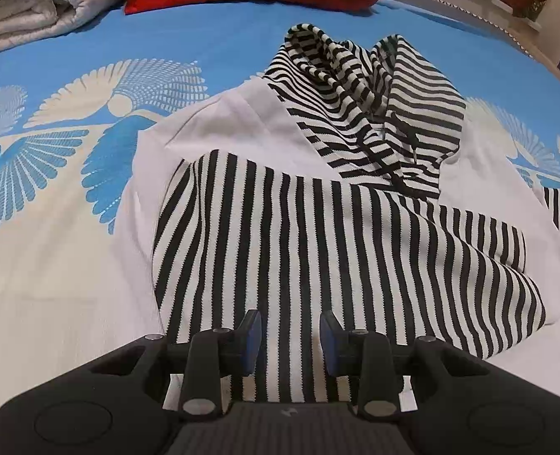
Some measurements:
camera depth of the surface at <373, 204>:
24cm
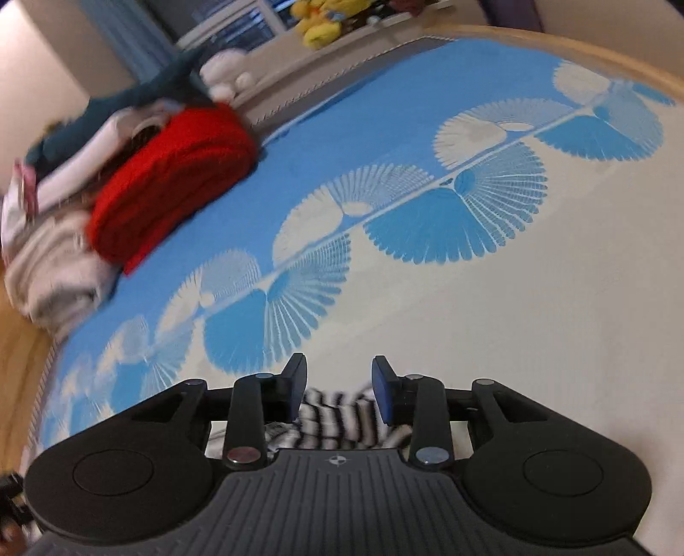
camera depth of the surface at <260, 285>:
47cm
